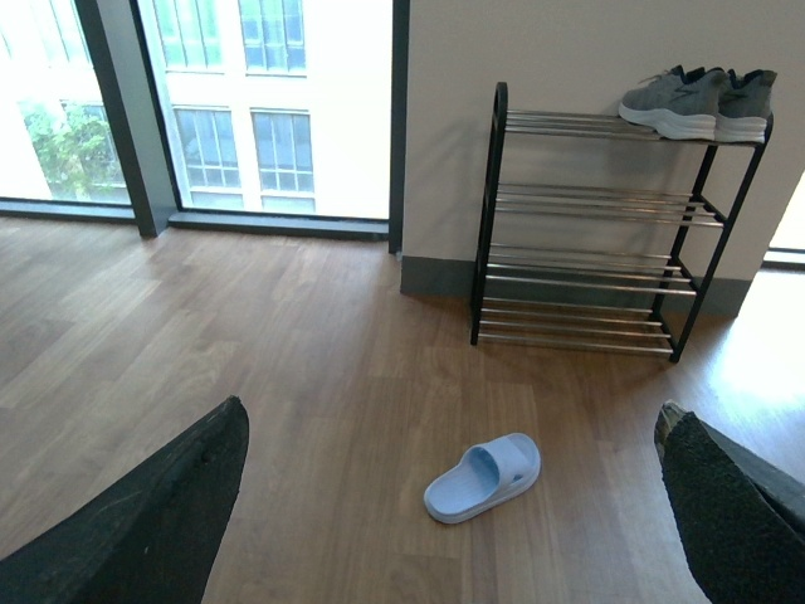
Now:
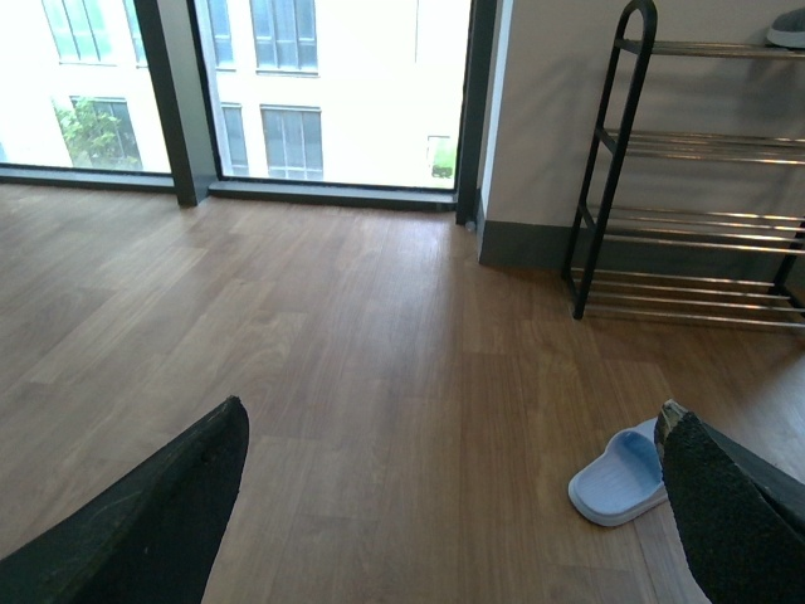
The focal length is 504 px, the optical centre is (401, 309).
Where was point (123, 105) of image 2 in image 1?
hidden
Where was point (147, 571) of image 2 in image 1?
on the gripper
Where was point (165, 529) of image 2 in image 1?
on the gripper
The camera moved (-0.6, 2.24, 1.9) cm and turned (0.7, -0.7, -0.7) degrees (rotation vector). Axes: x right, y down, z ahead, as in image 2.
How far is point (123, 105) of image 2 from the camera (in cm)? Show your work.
Match in image 1: hidden, so can't triangulate
Estimated depth: about 171.6 cm
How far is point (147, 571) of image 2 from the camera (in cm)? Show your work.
Match in image 1: it moves with the camera, so can't triangulate
Estimated depth: about 6.8 cm
